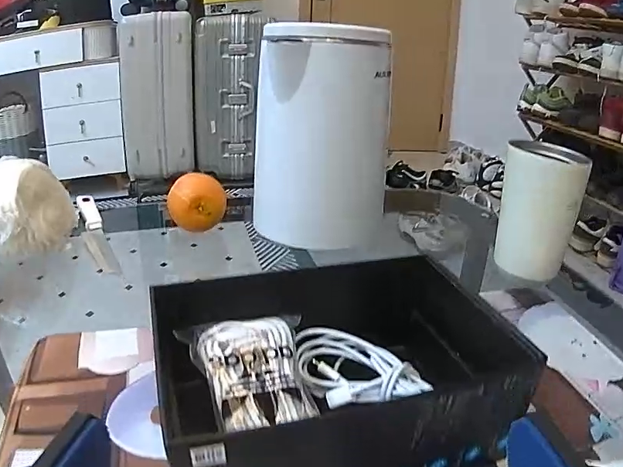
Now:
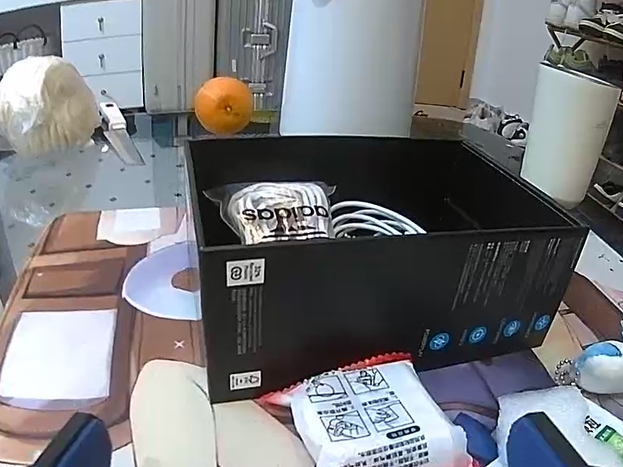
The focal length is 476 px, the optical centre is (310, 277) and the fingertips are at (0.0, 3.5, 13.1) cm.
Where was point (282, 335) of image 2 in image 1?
out of view
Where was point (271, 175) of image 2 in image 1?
[237, 312]
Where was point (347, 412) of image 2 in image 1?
out of view
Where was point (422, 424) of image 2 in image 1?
out of view
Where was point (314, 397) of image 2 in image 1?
out of view
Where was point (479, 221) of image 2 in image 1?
[447, 341]
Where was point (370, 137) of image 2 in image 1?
[330, 265]
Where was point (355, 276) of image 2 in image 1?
[314, 442]
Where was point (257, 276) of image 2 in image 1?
[219, 457]
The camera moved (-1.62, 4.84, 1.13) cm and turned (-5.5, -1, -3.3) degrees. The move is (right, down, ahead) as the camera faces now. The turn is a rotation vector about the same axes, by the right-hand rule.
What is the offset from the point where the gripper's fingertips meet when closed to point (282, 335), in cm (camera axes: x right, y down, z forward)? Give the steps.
In image 1: out of view, so can't triangulate
Depth by eye ≈ 17.7 cm
Right of the camera = (x - centre x) * depth / focal length = (282 - 310) * 17.7 / 476 = -1.0 cm
Down from the camera = (y - centre y) * depth / focal length = (335 - 277) * 17.7 / 476 = 2.2 cm
From the fingertips = (right, down, depth) - fingertips = (-1.0, 2.2, 17.7) - (0.0, 3.5, 13.1) = (-1.0, -1.3, 4.6) cm
Between the fingers? no
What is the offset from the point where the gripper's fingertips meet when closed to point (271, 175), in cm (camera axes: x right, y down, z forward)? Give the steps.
In image 1: (237, 312)
Lens distortion: small
Corrected for the turn = (237, 312) rotated by (5.5, 1, 3.3) degrees = (245, 262)
Shift in y = 262 - 175 = 87 px
Pixels from centre = 262 - 277 = -15 px
Depth = (focal length * move down - pixels from centre * move ahead) / shift = (476 * 4.84 - (-15) * 1.13) / 87 = (2303.84 - (-16.95)) / 87 = 2320.79 / 87 = 26.7 cm
Right of the camera = (x - centre x) * depth / focal length = (271 - 310) * 26.7 / 476 = -2.2 cm
Down from the camera = (y - centre y) * depth / focal length = (175 - 277) * 26.7 / 476 = -5.7 cm
From the fingertips = (right, down, depth) - fingertips = (-2.2, -5.7, 26.7) - (0.0, 3.5, 13.1) = (-2.2, -9.2, 13.6) cm
Between the fingers? no
